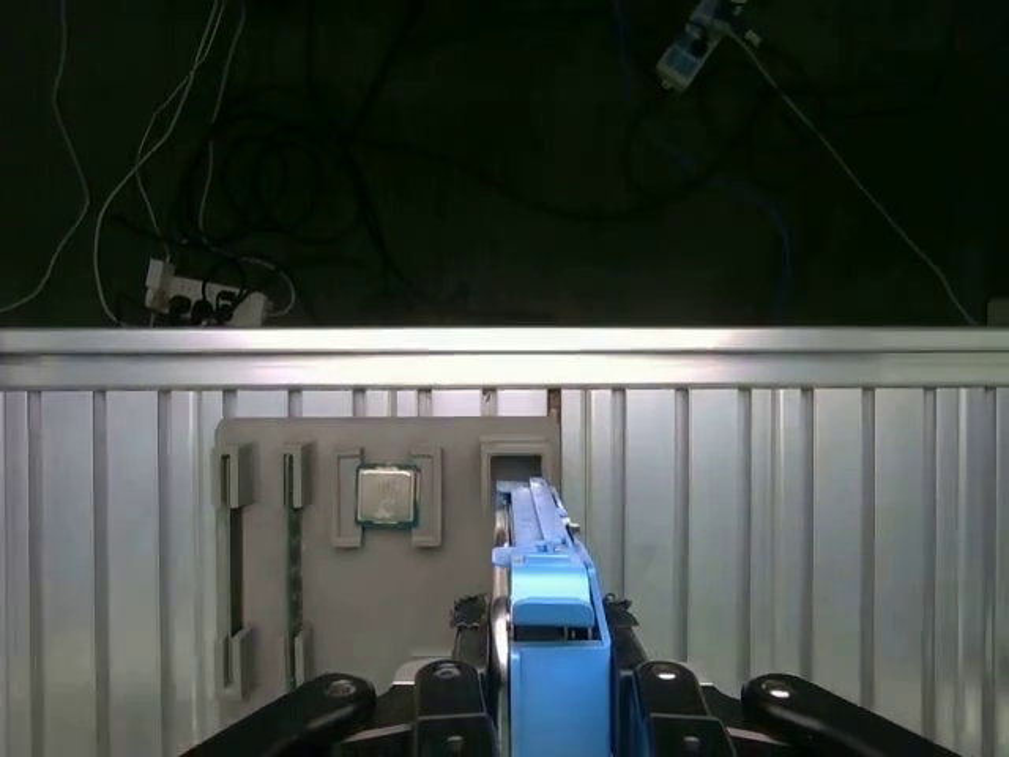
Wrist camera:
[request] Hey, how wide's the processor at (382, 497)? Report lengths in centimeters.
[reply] 3.6cm.
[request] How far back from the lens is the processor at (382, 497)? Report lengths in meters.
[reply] 0.360m.
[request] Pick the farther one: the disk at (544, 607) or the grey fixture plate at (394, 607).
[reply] The grey fixture plate.
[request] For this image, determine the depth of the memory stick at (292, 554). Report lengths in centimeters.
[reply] 35.5cm.
